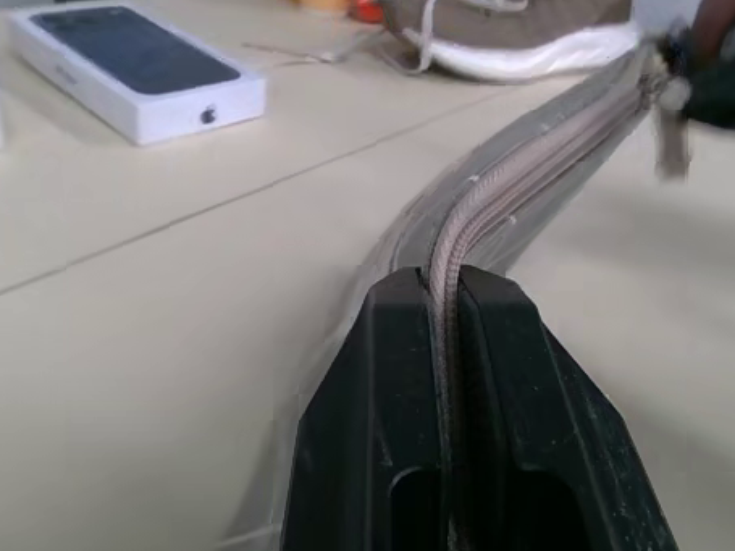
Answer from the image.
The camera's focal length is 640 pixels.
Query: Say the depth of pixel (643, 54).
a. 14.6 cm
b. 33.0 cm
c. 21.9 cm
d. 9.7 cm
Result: a. 14.6 cm
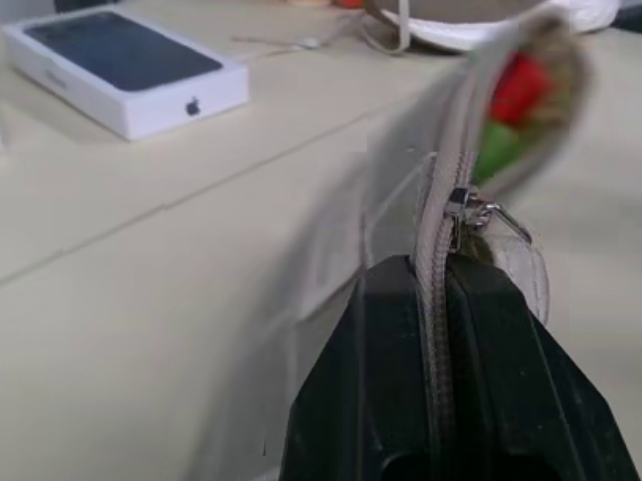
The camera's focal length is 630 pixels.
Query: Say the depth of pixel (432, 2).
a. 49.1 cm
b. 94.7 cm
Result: a. 49.1 cm
